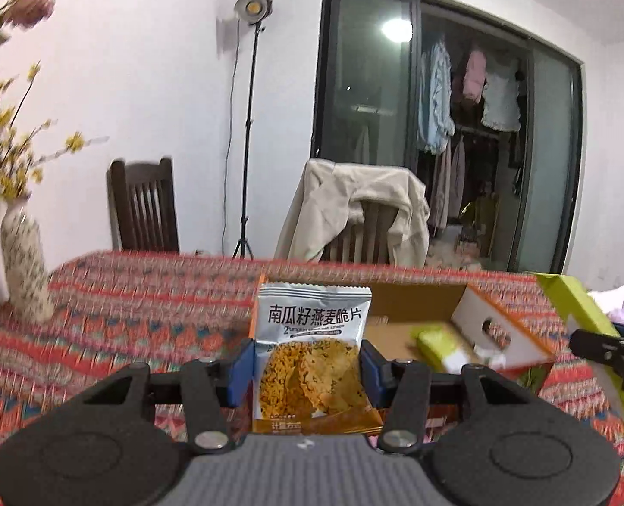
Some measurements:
Of the two, the patterned tablecloth seen at [136, 320] and the open cardboard box seen at [418, 307], the one nearest the camera is the patterned tablecloth.
Of the two, the surface at [574, 240] and the surface at [172, 225], the one nearest the camera is the surface at [172, 225].
Of the two, the surface at [81, 260] and the surface at [408, 88], the one nearest the camera is the surface at [81, 260].
Of the two, the surface at [462, 153] and the surface at [217, 269], the one nearest the camera is the surface at [217, 269].
Relative to the camera, the surface at [130, 354] sits at a depth of 0.333 m.
distance from the patterned tablecloth seen at [136, 320] to the open cardboard box seen at [418, 307] is roughly 0.423 m
